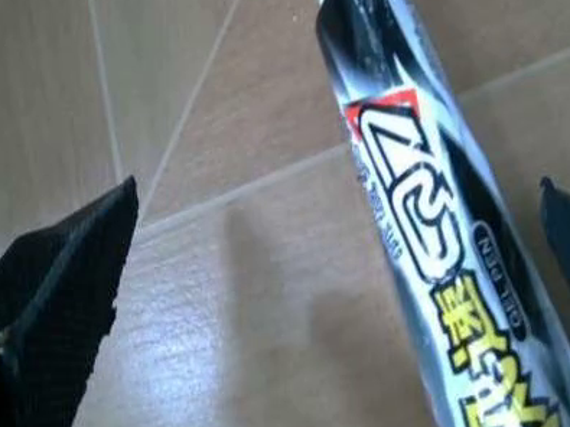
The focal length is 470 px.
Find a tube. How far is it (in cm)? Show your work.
Position in the image: (445, 257)
Edge pixels: (381, 239), (498, 187)
Size in the image = √((498 − 381)² + (239 − 187)²) = 128 px
Actual size ≈ 3.5 cm
Depth = focal length × actual size ÷ size in the image = 470 × 3.5 ÷ 128 = 12.9 cm
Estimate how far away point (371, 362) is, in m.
0.16
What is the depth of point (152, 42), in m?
0.18
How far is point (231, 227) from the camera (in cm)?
17.3
